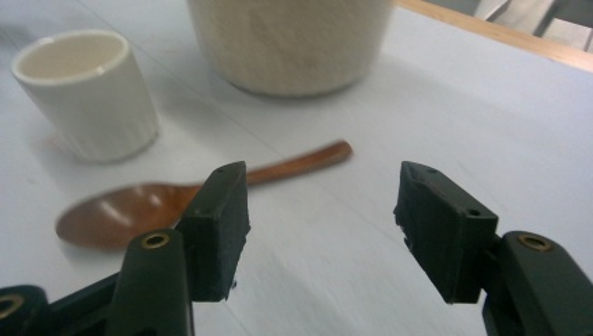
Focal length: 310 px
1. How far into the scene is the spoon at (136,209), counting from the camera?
18.3 cm
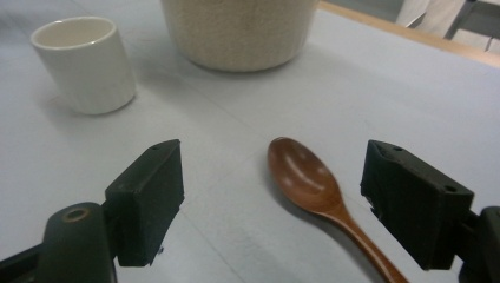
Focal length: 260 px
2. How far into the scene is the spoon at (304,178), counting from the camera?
17.9 cm
